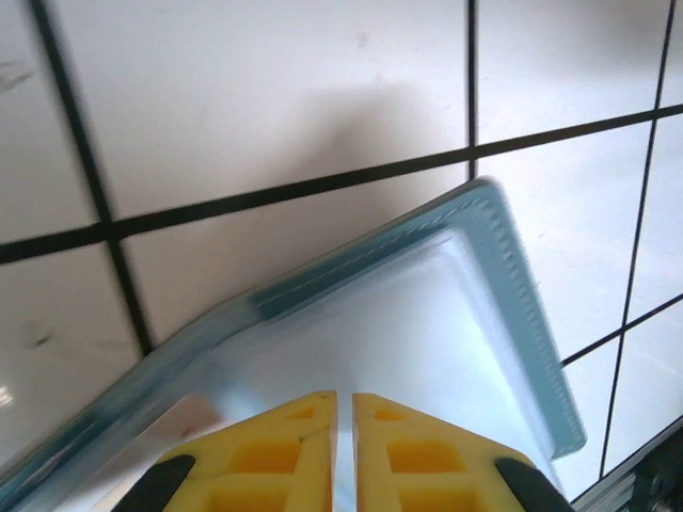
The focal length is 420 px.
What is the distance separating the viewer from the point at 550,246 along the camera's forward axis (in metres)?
0.16

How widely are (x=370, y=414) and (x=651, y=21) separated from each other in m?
0.17

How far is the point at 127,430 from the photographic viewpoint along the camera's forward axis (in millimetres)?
93

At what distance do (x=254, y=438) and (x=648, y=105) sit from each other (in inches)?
7.39

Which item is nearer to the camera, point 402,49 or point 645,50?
point 402,49

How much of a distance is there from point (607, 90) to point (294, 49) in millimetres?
121

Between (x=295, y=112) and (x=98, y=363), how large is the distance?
71mm

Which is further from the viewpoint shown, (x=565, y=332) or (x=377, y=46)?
(x=565, y=332)

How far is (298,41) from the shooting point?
93 mm

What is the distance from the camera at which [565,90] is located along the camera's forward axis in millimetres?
139

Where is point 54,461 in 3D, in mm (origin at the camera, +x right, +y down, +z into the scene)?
(-61, 43, 89)

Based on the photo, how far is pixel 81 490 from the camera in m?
0.09

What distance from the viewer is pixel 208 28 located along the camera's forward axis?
84 millimetres

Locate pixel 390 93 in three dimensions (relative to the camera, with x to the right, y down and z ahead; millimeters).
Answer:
(13, -42, 108)

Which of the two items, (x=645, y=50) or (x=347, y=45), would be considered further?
(x=645, y=50)

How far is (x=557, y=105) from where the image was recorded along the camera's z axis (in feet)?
0.46

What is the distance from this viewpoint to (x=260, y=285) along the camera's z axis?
0.10m
